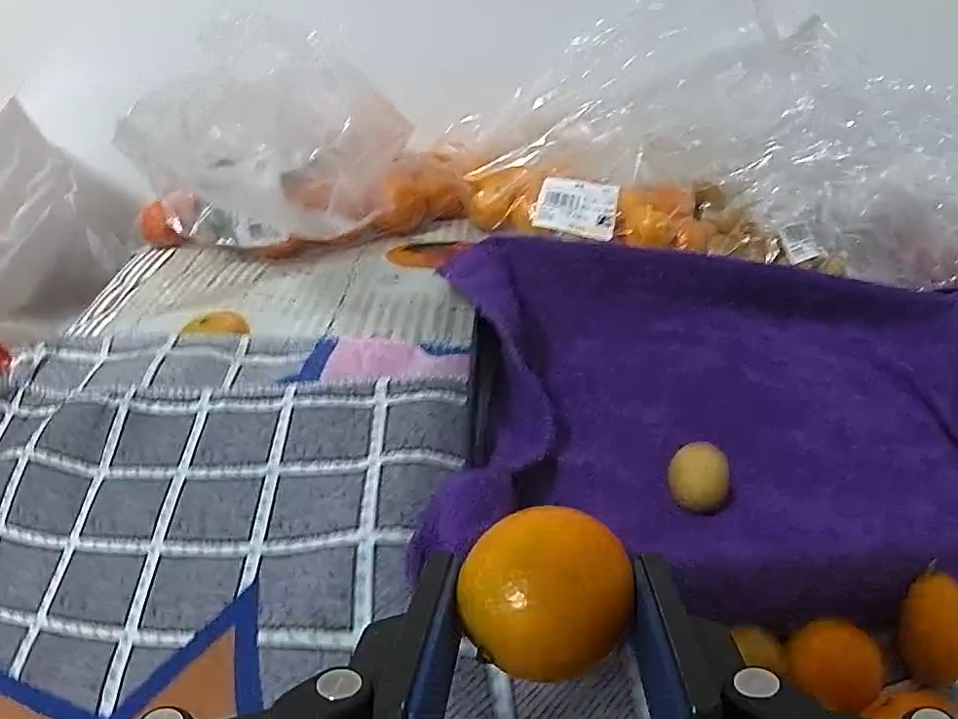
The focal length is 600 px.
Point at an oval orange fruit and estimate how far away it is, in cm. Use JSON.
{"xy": [546, 587], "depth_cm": 9.8}
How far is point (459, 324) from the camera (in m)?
0.312
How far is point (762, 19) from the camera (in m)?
0.313
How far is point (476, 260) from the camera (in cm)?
28.8
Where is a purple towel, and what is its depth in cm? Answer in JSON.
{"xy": [838, 398], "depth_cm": 28.9}
